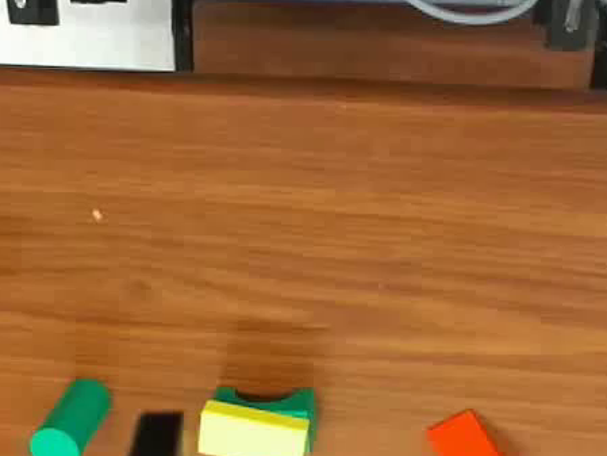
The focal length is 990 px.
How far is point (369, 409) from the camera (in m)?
0.587
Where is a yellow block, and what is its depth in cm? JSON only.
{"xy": [253, 436], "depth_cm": 56.3}
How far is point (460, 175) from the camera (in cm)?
51.6
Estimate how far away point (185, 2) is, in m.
1.107
